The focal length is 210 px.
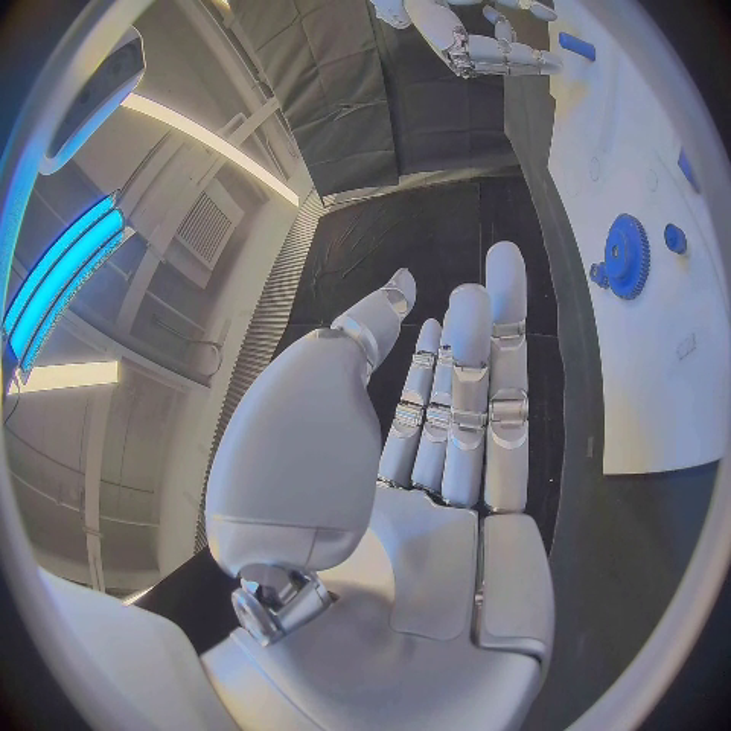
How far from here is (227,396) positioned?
46.90 inches

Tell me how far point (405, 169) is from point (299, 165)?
210.4 centimetres

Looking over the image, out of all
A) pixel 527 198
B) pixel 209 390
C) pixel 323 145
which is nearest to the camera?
pixel 527 198

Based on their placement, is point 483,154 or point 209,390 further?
point 209,390

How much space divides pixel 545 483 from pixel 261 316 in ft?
5.401

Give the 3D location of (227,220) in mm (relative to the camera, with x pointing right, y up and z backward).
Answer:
(-1402, 1161, -1564)

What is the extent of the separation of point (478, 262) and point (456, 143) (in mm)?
724

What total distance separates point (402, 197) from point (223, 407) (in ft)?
5.243

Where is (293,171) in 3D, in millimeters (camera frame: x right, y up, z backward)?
(-1071, 2189, -2288)

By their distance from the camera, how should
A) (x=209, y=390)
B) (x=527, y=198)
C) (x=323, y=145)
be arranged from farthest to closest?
(x=209, y=390) → (x=323, y=145) → (x=527, y=198)

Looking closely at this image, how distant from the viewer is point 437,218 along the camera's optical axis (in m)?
0.950

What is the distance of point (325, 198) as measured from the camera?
1450 millimetres

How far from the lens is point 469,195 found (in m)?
0.924

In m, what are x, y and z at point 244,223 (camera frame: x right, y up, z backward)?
(-1.333, 1.226, -1.764)

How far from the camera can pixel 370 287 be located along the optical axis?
0.959 metres

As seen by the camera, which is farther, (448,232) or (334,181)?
(334,181)

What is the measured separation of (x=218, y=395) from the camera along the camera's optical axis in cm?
123.7

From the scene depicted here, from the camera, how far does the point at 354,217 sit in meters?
1.221

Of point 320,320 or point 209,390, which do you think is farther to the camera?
point 209,390

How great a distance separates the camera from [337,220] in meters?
1.290

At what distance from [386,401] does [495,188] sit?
44.19 inches

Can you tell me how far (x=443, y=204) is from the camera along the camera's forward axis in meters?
0.968

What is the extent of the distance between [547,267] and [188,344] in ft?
8.279
